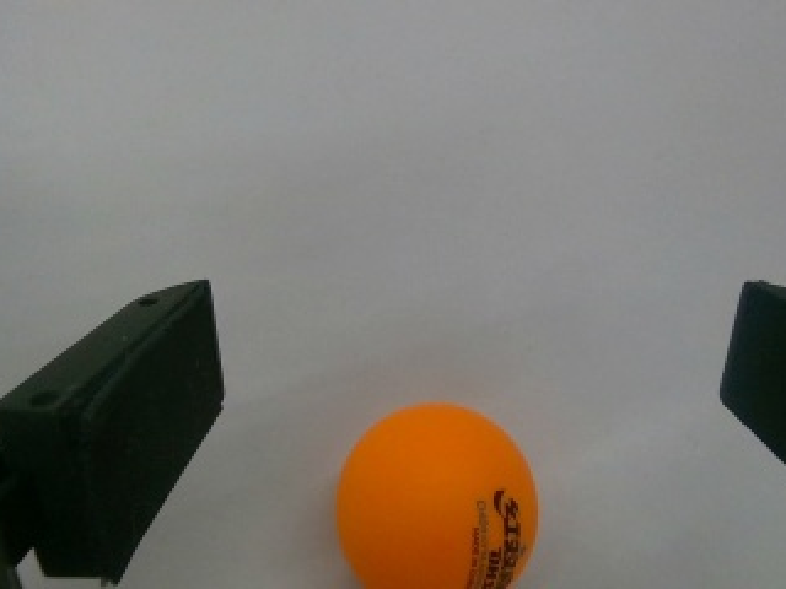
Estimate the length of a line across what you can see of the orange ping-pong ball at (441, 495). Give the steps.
Real span ~ 3.7 cm
Edge pixels: (337, 495), (536, 495)
Apparent span = 536 - 337 = 199 px
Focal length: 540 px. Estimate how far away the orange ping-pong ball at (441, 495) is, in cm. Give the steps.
Distance from the camera = focal length * real span / apparent span = 540 * 3.7 / 199 = 10.0 cm
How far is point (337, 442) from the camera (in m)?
0.131
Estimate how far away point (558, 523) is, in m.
0.129
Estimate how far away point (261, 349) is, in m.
0.139
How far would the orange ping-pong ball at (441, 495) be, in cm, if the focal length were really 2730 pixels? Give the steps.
Distance from the camera = focal length * real span / apparent span = 2730 * 3.7 / 199 = 50.8 cm
